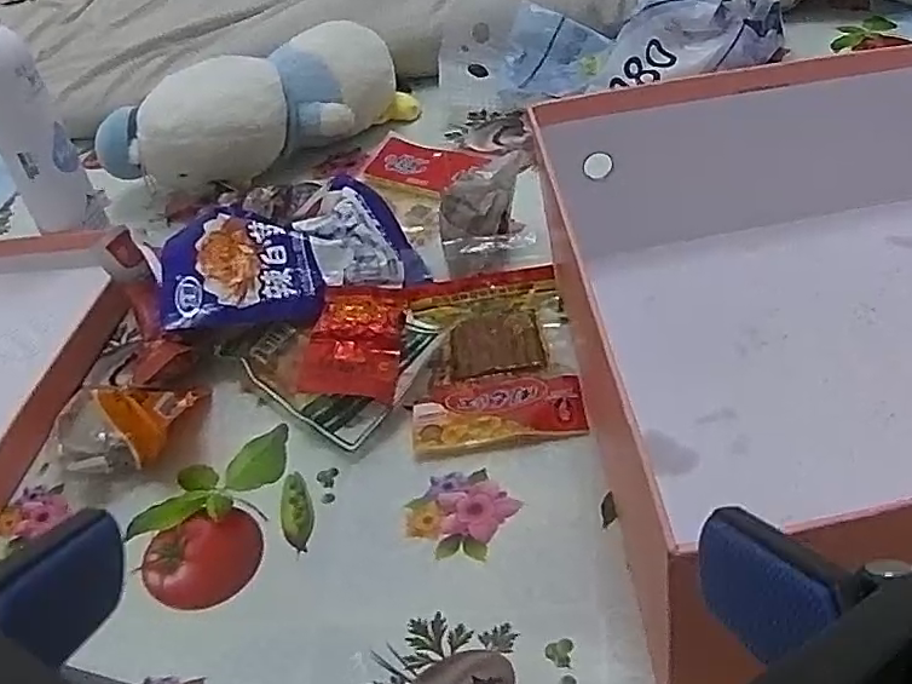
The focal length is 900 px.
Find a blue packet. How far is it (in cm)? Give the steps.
Pixel: (232, 266)
Opposite edges: (160, 271), (316, 262)
Apparent span = √((316 − 160)² + (271 − 262)²) = 156 px
Actual span ≈ 10.5 cm
Distance = focal length × actual span / apparent span = 900 × 10.5 / 156 = 60.6 cm
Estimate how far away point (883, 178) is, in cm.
56.0
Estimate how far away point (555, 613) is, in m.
0.388
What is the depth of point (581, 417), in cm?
48.1
